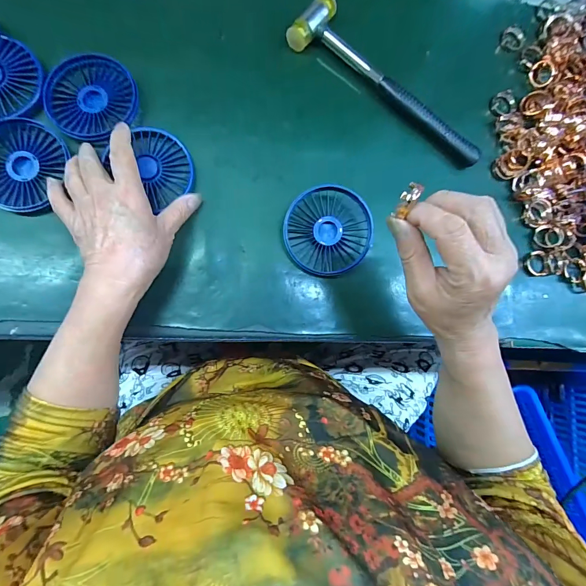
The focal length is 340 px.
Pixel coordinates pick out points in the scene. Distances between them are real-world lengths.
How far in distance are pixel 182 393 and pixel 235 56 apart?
14.40 inches

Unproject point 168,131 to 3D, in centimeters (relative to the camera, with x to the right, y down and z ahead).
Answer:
(-12.5, -16.1, 34.3)

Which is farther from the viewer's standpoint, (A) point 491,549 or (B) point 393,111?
(B) point 393,111

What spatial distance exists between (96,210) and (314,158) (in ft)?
0.722

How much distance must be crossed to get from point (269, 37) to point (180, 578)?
1.545ft

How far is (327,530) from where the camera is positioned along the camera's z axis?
179 mm

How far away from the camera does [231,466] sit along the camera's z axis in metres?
0.211

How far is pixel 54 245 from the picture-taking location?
325 mm

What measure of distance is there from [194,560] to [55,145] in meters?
0.373

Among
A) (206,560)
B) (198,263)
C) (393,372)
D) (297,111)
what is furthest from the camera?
(393,372)

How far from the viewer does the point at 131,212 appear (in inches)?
10.92

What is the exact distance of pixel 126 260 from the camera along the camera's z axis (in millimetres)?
266

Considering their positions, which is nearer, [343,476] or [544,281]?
[343,476]

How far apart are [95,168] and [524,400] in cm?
101.3

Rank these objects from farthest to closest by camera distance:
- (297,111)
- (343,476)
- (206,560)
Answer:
(297,111), (343,476), (206,560)

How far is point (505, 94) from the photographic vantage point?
0.403 meters

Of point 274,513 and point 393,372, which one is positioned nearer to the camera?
point 274,513

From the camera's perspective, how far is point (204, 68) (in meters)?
0.365

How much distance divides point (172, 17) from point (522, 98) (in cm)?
39.4

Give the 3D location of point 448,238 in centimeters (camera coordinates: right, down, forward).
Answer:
(9.8, -3.5, 22.6)

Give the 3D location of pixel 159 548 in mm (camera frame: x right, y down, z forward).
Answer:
(-70, 134, 170)

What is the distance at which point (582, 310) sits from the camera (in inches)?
15.63

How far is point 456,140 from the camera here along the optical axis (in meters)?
0.380
